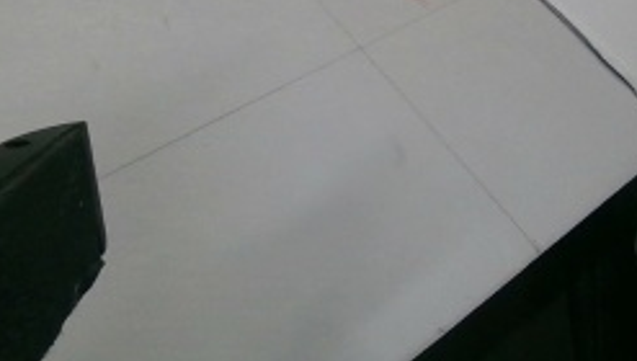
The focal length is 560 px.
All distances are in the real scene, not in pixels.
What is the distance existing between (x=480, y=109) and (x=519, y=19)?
0.191ft

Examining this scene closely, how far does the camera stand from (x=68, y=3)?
0.218 m

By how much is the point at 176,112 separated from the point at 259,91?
0.032 m

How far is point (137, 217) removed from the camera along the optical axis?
183 mm

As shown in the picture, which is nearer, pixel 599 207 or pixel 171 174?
pixel 171 174

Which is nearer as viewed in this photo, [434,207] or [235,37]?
[434,207]

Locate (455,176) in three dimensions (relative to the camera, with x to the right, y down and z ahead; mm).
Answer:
(51, -1, 210)

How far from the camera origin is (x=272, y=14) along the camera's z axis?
0.761 ft

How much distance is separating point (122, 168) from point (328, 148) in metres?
0.072

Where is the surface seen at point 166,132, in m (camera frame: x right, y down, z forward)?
(-0.053, -0.017, 0.199)

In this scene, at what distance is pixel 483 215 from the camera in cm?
20.4

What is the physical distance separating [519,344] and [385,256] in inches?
2.09

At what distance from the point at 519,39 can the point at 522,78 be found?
0.022 meters

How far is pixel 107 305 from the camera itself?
6.62 inches

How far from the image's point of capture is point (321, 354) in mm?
171

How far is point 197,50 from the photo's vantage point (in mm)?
217

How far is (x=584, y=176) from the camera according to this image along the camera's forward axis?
0.720ft

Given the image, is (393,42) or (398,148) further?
(393,42)

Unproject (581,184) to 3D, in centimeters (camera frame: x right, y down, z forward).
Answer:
(10.4, 0.2, 21.7)

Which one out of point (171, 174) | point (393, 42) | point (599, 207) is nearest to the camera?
point (171, 174)

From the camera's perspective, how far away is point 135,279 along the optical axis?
173mm

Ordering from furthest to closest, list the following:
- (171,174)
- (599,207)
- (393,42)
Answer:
(393,42) → (599,207) → (171,174)

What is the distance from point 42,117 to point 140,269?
0.066 meters
